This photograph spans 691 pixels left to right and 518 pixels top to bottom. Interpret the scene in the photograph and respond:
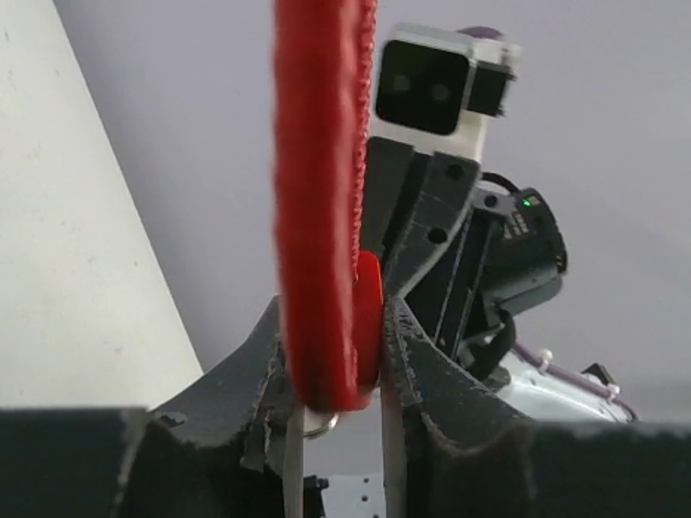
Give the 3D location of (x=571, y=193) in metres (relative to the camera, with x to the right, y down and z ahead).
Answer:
(0.310, -0.091, 0.790)

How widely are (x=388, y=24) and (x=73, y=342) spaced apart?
0.549 metres

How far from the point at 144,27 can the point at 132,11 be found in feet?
0.087

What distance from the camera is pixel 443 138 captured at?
27.0 cm

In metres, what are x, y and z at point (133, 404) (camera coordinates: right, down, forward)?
(-0.202, 0.139, 0.558)

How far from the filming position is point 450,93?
258 millimetres

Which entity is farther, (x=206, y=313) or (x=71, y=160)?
(x=206, y=313)

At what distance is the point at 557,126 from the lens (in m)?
0.778

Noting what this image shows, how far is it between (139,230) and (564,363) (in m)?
0.602

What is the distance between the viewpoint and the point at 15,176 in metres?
0.492

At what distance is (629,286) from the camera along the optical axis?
31.89 inches

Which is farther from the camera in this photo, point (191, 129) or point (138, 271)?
point (191, 129)

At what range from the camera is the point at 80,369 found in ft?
1.606

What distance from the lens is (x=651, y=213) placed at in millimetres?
797

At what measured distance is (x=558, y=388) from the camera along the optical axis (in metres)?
0.431

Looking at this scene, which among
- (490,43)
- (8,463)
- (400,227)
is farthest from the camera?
(490,43)

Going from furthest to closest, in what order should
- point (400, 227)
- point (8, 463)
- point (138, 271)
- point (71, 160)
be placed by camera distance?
point (138, 271)
point (71, 160)
point (400, 227)
point (8, 463)

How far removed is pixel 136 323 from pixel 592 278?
598mm

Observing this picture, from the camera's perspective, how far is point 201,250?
79.6 cm

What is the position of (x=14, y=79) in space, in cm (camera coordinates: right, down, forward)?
(-31.9, -17.3, 54.8)

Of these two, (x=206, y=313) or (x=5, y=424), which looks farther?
(x=206, y=313)

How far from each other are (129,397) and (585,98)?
67.1 cm

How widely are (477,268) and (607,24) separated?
66.1 centimetres
